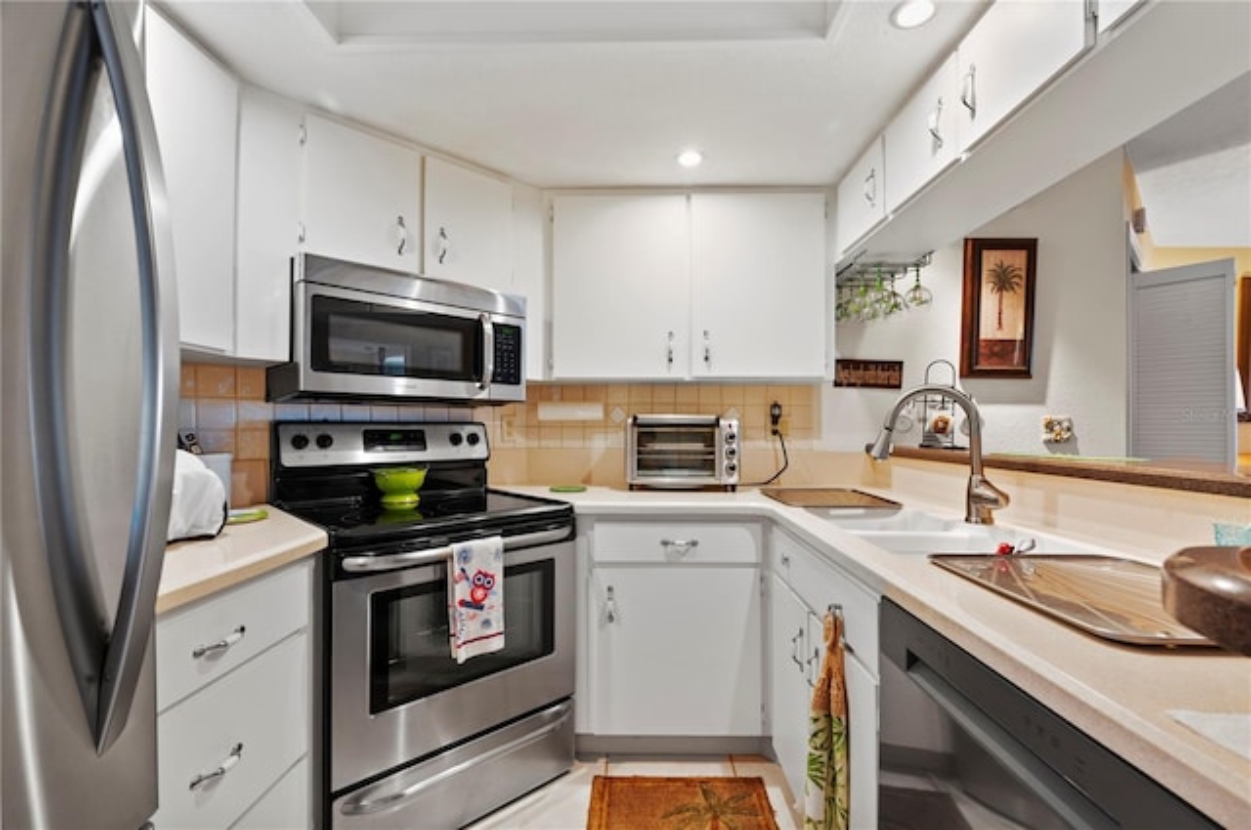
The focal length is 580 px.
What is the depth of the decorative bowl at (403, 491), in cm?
202.5
